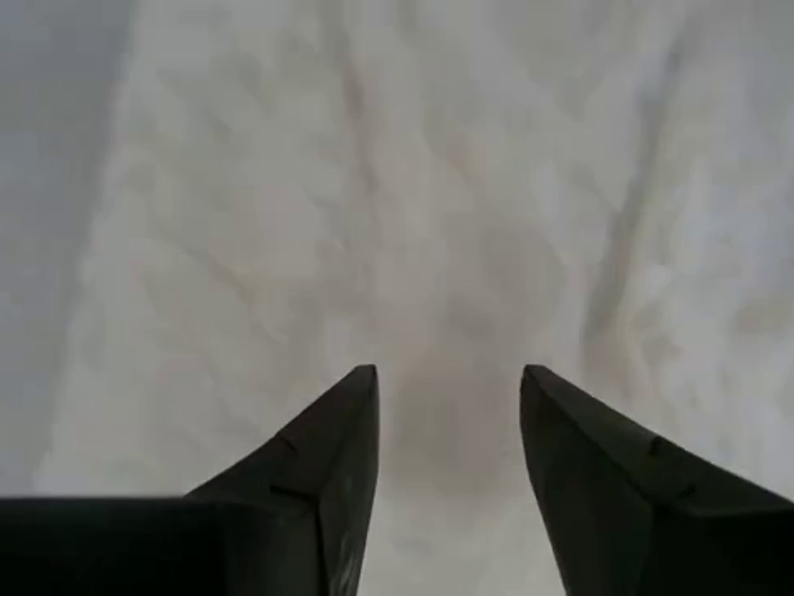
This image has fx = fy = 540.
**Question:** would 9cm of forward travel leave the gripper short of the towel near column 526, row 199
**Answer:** no

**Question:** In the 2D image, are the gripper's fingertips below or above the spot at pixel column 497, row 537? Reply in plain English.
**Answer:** The gripper's fingertips appear above the spot at pixel column 497, row 537 in the 2D image.

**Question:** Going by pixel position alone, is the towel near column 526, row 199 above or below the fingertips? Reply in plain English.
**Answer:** The towel near column 526, row 199 appears above the fingertips in the photo.

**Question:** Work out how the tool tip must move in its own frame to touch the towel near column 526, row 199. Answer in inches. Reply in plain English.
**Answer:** In the end effector's frame, the offset from the fingertips to the towel near column 526, row 199 is 1.0in to the right, 1.1in up and 2.2in forward.

